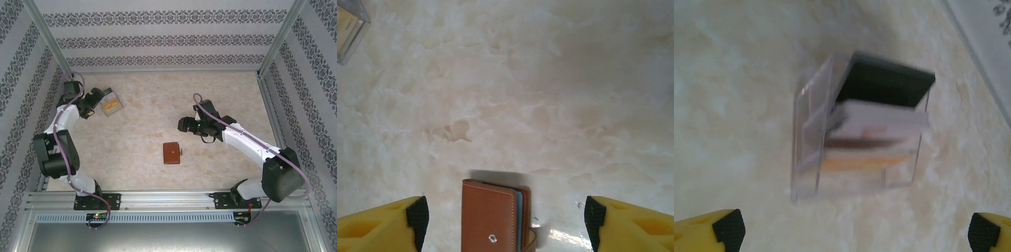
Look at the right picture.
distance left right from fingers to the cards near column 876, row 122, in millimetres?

Right 14 millimetres

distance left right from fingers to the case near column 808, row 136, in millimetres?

Left 43 millimetres

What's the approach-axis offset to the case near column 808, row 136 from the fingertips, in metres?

0.118 metres

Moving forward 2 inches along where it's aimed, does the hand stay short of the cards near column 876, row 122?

Yes

